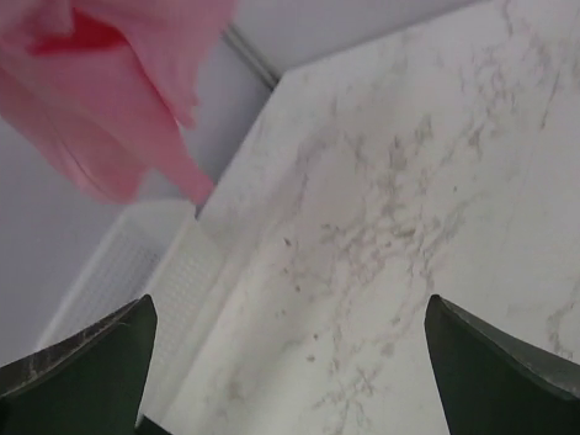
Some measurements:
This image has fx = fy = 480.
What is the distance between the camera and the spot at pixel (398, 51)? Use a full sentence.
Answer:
From the viewpoint of this photo, the spot at pixel (398, 51) is 77.6 centimeters away.
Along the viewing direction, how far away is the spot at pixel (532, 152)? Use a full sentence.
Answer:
The spot at pixel (532, 152) appears at a camera distance of 47.6 centimeters.
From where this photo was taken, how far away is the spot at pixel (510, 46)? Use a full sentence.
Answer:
Seen from the camera, the spot at pixel (510, 46) lies at a depth of 60.0 centimeters.
